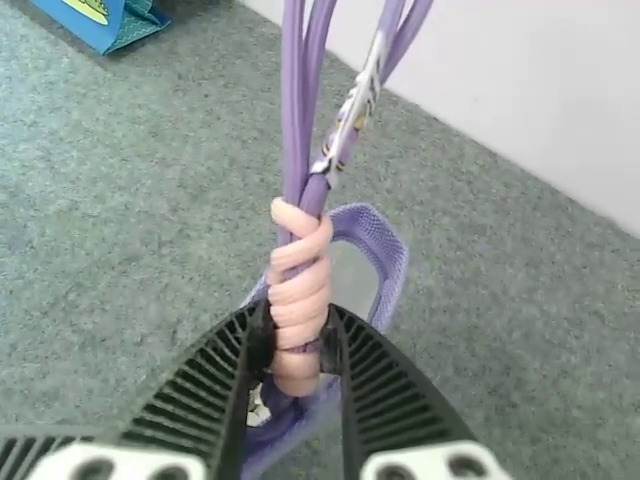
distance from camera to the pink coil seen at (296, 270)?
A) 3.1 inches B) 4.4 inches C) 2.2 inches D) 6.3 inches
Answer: B) 4.4 inches
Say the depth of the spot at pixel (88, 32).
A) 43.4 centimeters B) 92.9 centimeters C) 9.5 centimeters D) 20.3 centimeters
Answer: A) 43.4 centimeters
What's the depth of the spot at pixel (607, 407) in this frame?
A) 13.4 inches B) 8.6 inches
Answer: A) 13.4 inches
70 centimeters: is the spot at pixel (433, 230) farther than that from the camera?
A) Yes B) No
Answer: B) No
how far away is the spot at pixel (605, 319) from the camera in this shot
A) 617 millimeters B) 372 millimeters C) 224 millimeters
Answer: B) 372 millimeters
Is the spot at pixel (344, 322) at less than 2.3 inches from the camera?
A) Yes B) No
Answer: B) No
